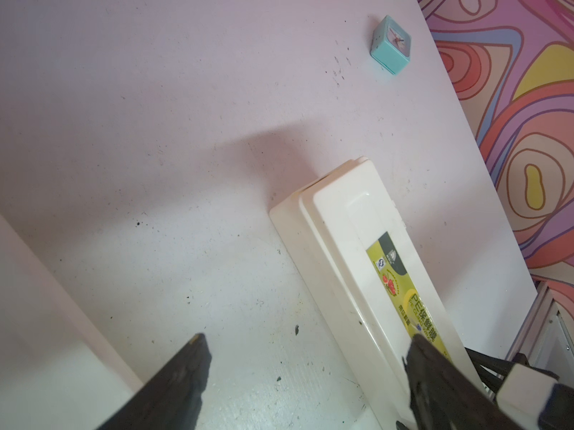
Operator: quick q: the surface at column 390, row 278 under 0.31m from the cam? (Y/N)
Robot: Y
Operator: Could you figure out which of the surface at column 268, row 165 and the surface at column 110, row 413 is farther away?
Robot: The surface at column 268, row 165
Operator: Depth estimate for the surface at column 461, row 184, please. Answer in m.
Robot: 0.429m
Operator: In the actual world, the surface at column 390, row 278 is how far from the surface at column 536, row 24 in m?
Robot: 0.541m
